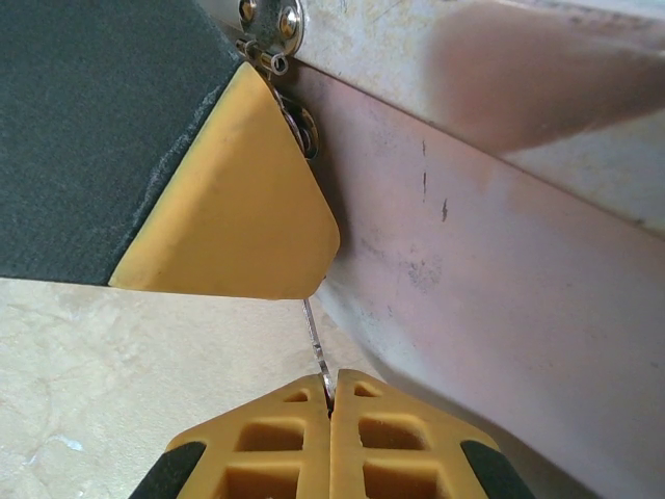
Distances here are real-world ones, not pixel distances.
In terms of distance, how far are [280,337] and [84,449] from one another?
10.2 centimetres

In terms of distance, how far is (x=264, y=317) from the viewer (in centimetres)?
20.3

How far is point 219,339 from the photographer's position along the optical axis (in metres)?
0.20

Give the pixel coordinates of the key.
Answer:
(314, 337)

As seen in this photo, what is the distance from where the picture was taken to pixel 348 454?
61 mm

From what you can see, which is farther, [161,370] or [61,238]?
[161,370]

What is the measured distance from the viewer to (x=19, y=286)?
248mm

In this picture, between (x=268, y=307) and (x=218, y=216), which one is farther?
(x=268, y=307)

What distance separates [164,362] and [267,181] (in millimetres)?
163

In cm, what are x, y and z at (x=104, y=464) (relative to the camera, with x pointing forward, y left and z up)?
(17.9, 10.3, -9.6)

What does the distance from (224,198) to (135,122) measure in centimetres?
1.8

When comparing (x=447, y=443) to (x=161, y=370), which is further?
(x=161, y=370)

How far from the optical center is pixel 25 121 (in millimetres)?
55

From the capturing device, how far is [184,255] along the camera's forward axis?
67mm

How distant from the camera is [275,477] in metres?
0.06

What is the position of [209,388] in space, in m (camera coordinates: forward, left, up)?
(0.189, 0.058, -0.065)

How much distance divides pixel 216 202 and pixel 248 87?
19 millimetres

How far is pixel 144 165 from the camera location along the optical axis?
6.3 cm
